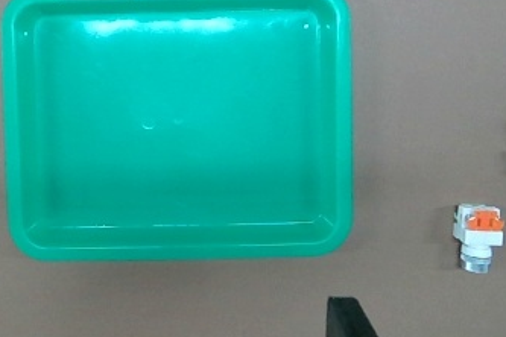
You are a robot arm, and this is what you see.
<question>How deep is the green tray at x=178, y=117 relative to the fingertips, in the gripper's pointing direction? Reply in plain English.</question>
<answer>For the fingertips to be even with the green tray, the arm must advance 42.7 centimeters.</answer>
